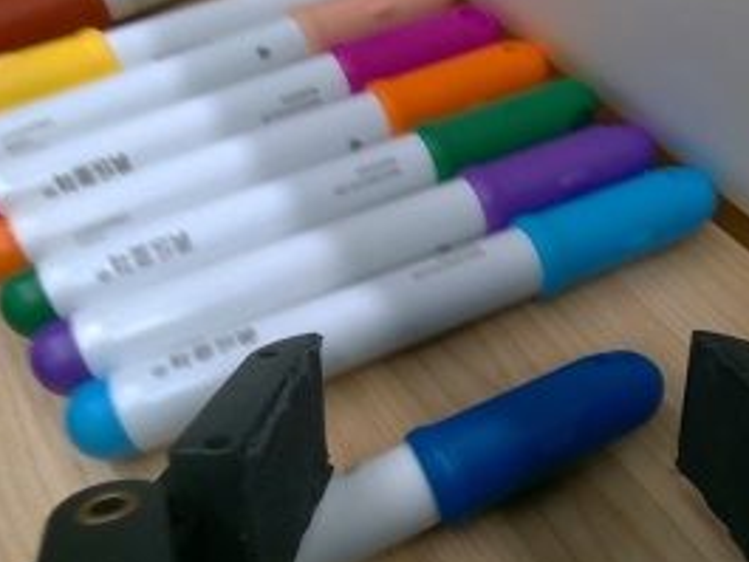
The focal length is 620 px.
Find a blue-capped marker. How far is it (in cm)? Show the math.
Location: (470, 458)
Endpoints: (447, 422), (484, 507)
Size in the image = sqrt((484 - 447)^2 + (507 - 422)^2) = 93 px
Physical size ≈ 1.5 cm
Distance = focal length * physical size / size in the image = 620 * 1.5 / 93 = 10.0 cm
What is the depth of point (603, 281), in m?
0.137
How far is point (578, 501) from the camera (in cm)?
11.2
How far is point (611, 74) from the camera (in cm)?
14.2
